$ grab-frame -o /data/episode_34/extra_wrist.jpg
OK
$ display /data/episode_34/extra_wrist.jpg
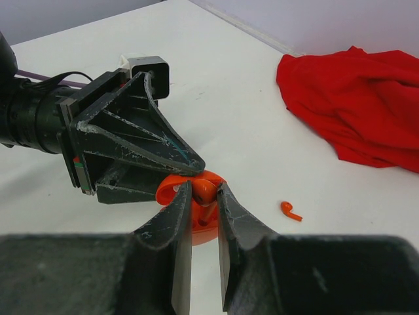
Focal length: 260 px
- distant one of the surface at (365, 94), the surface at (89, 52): surface at (89, 52)
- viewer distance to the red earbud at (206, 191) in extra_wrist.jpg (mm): 150
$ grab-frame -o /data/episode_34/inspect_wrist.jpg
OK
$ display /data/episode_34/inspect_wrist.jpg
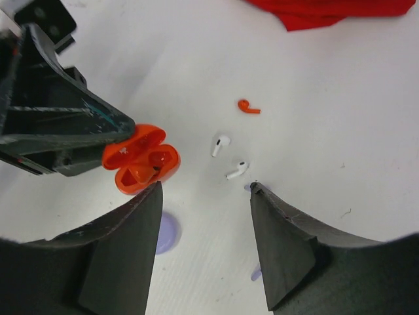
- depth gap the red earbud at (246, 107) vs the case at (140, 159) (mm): 165
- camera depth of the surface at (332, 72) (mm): 355
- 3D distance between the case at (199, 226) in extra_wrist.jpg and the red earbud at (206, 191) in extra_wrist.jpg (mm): 23
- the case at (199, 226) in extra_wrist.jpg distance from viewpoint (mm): 157
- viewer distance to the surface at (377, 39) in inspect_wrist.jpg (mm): 365
